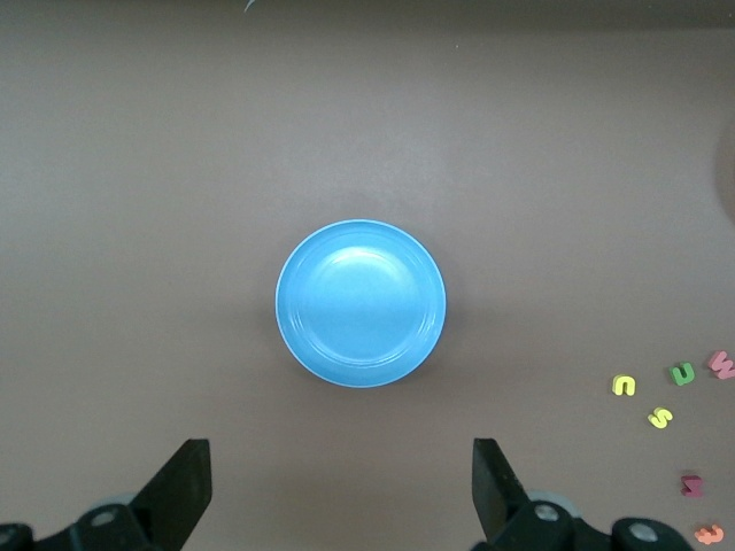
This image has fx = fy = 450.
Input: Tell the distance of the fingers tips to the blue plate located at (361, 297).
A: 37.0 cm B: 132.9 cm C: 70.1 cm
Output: A: 37.0 cm
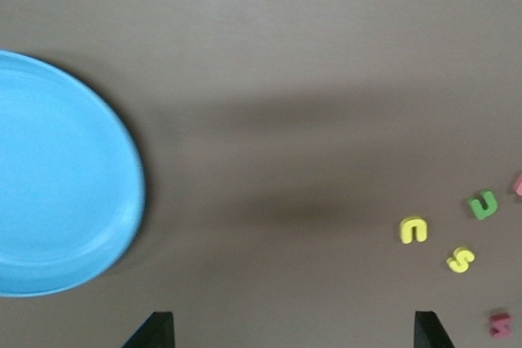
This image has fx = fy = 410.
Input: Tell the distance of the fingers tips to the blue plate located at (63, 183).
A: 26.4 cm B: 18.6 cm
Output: A: 26.4 cm
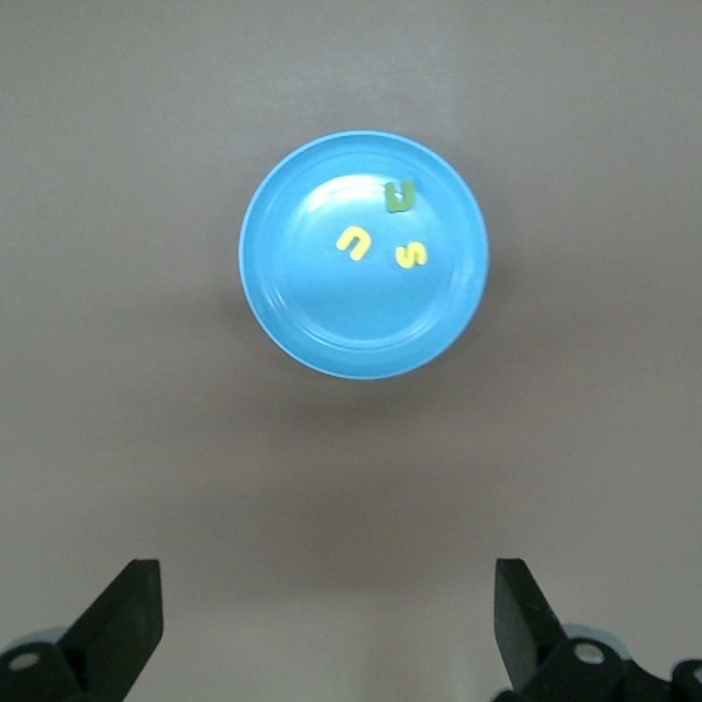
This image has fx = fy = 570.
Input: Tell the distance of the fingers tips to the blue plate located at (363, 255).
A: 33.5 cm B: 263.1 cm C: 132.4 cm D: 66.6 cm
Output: A: 33.5 cm
